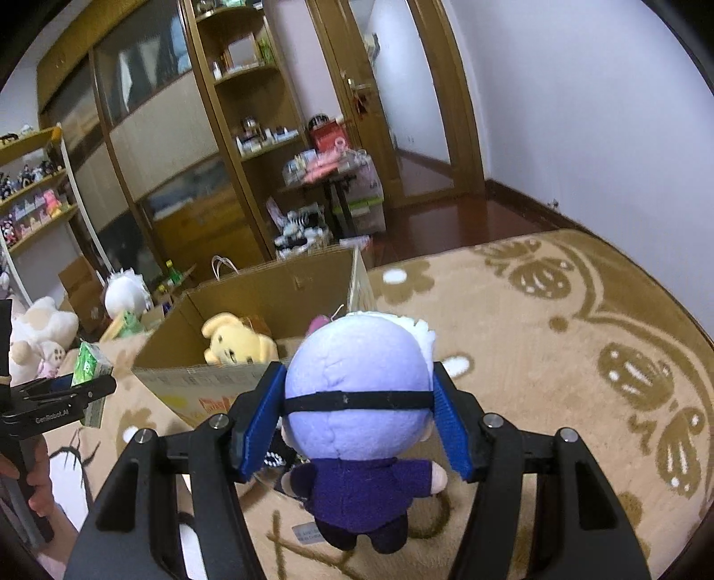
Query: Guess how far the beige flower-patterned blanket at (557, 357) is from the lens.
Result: Roughly 20.3 cm from the viewpoint.
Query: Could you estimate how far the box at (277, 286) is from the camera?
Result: Close to 30.4 cm.
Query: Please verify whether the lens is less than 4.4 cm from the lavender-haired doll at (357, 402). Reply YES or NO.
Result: NO
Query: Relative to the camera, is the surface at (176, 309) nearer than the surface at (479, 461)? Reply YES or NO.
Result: NO
